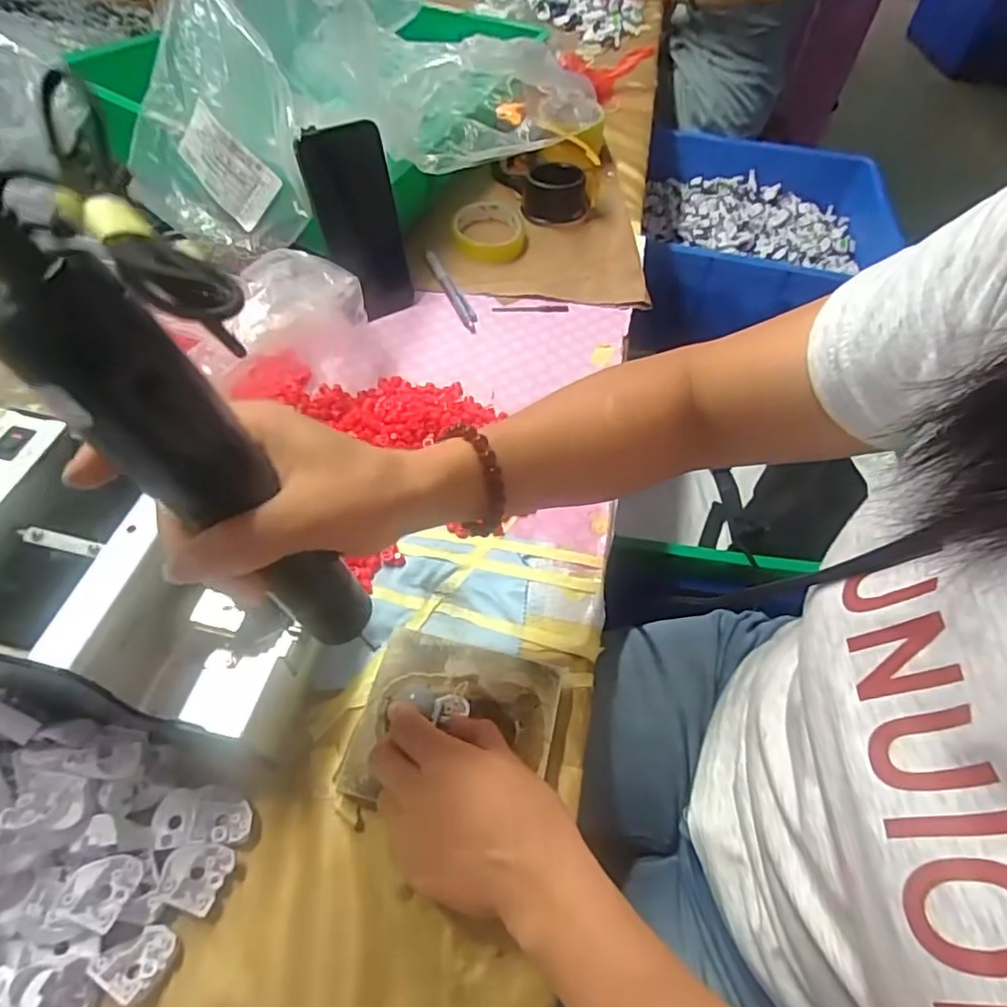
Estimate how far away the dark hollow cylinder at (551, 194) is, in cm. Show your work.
Edges: (521, 194), (588, 194)
True size parallel to the image plane: about 7.9 cm
Apparent size = 588 - 521 = 67 px
Focal length: about 600 px
Depth = focal length * true size / apparent size = 600 * 7.9 / 67 = 70.7 cm
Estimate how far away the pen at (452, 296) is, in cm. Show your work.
Edges: (425, 252), (476, 330)
True size parallel to the image plane: about 9.7 cm
Apparent size = sqrt((476 - 425)^2 + (330 - 252)^2) = 93 px
Depth = focal length * true size / apparent size = 600 * 9.7 / 93 = 62.6 cm
